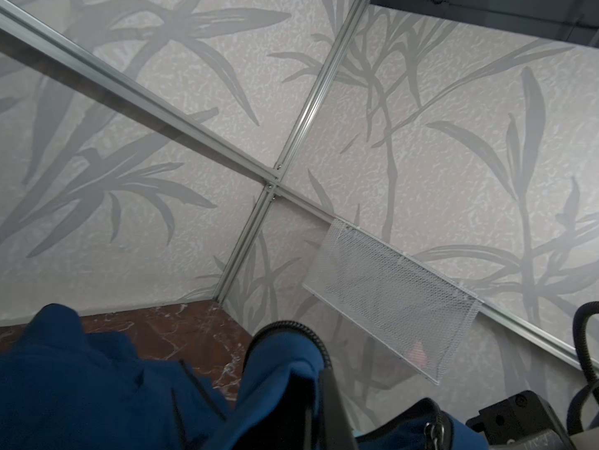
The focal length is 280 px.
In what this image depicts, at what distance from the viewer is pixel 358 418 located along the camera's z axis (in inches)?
26.91

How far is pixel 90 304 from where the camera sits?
1.910ft

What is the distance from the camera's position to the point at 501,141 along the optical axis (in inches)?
24.60

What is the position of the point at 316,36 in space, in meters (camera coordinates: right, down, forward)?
(0.047, -0.474, 0.752)

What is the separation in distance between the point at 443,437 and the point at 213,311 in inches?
27.97

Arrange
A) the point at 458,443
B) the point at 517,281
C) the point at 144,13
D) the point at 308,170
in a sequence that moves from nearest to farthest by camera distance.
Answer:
the point at 458,443, the point at 144,13, the point at 517,281, the point at 308,170

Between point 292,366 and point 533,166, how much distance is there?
2.446 ft

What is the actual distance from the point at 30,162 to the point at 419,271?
720 millimetres

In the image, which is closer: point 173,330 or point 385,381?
point 173,330

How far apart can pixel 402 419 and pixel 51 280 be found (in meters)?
0.60

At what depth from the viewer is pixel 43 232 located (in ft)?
1.55

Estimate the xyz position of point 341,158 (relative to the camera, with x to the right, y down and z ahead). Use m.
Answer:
(0.121, -0.179, 0.796)

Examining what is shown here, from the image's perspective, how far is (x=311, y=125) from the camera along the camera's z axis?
2.794 feet

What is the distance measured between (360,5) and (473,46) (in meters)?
0.34

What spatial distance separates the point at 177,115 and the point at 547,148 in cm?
76.9

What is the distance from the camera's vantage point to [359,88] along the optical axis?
79.9 centimetres

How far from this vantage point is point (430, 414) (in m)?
0.15

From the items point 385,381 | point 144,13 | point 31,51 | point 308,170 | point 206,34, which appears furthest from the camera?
point 308,170

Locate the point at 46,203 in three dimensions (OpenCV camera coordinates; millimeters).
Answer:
(-390, -31, 458)

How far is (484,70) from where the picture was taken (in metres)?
0.66

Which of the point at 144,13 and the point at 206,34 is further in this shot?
the point at 206,34

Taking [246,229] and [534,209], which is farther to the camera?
[246,229]

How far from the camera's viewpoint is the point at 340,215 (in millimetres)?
777
